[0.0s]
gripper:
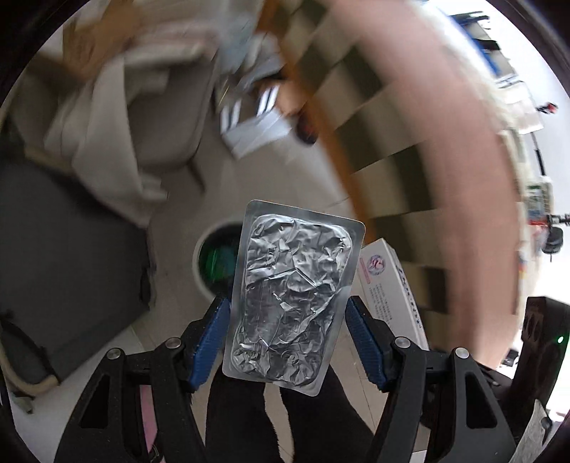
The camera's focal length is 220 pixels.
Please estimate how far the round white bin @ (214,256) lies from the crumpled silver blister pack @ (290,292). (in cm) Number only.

55.1

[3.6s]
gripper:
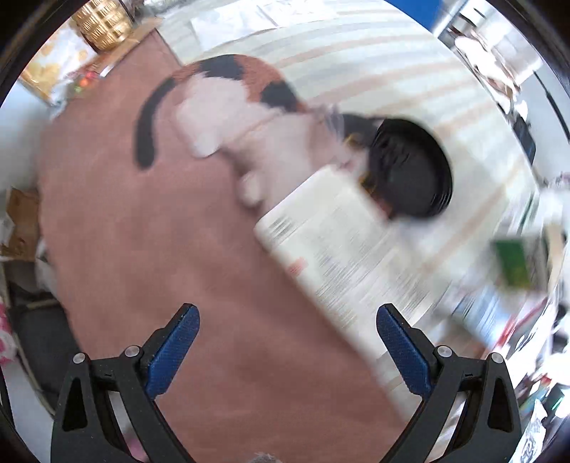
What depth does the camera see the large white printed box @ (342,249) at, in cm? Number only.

15.3

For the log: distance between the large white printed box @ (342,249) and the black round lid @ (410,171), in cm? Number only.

9.7

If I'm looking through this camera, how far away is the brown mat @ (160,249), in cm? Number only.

16.7

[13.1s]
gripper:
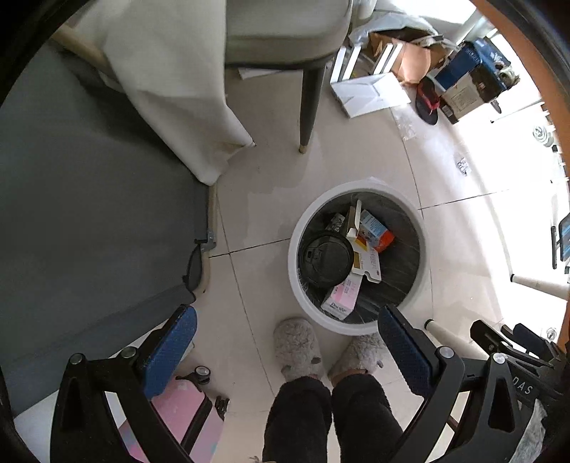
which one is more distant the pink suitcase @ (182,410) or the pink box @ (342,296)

pink suitcase

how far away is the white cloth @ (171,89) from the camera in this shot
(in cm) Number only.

18.9

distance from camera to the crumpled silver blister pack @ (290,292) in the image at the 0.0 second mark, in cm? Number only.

12.9

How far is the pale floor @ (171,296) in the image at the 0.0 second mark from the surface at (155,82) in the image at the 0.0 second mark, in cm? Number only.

73.9

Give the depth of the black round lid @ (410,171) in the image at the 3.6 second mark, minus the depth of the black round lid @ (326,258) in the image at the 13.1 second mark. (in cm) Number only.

-20.2

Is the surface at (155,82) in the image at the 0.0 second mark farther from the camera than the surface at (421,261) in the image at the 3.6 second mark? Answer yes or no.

yes

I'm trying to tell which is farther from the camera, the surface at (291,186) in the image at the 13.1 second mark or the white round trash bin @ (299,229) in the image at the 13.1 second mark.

surface at (291,186) in the image at the 13.1 second mark

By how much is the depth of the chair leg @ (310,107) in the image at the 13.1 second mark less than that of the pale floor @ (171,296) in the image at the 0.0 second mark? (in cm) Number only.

42.9

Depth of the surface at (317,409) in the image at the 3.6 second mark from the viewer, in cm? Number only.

16.4

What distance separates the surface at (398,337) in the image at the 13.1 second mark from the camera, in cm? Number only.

8.5

